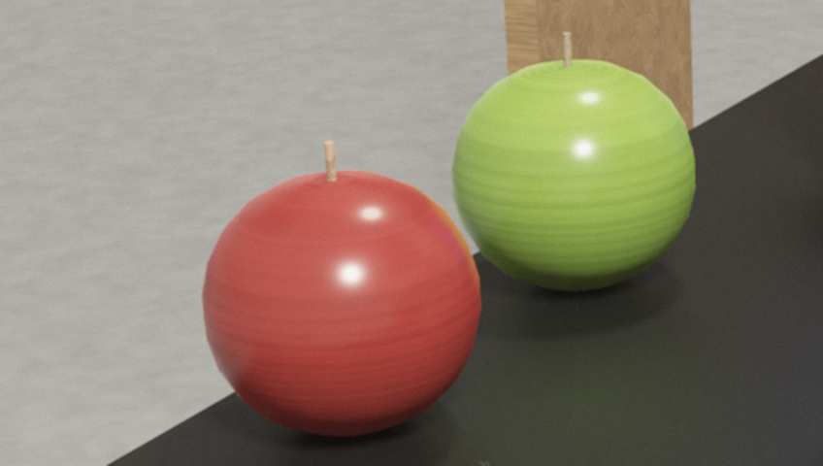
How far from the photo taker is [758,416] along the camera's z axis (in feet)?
1.924

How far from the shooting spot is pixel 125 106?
463.3 centimetres

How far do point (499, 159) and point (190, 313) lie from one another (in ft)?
9.004

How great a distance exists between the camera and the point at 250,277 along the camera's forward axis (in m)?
0.562

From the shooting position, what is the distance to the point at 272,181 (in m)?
4.031

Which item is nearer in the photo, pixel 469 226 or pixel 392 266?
pixel 392 266

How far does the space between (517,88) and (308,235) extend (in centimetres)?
13.2

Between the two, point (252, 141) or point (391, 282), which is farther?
point (252, 141)

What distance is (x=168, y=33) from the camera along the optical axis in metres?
5.286

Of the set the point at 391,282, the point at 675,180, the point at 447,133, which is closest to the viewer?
the point at 391,282

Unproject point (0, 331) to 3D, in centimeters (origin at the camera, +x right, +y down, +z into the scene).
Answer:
(-62.6, 15.0, 335.1)

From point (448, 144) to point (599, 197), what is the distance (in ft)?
11.628

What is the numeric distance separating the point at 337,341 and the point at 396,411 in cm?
2.9

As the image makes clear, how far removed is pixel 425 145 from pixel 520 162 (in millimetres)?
3544

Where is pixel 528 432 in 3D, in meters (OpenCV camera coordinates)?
(0.031, 0.053, 0.586)

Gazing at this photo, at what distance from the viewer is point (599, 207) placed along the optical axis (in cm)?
65.2

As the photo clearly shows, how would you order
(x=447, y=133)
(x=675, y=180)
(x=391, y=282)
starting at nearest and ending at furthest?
(x=391, y=282) → (x=675, y=180) → (x=447, y=133)

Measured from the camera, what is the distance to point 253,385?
0.569 metres

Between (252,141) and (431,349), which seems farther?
(252,141)

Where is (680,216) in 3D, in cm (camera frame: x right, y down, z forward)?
(8.2, -0.5, 67.3)

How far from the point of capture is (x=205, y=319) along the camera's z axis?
0.581 metres

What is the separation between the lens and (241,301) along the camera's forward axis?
0.563m

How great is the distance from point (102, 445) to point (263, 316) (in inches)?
94.04
